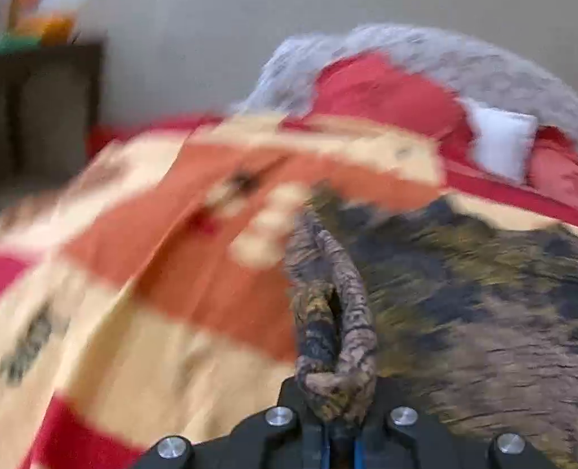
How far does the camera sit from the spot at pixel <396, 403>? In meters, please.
0.081 meters
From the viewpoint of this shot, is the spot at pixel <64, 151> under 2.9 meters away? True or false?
True
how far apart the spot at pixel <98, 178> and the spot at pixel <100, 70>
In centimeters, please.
146.7 centimeters
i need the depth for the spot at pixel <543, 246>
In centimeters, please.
27.8 centimeters
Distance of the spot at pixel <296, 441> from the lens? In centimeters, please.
7.2 centimeters
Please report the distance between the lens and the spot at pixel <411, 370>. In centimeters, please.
18.5 centimeters
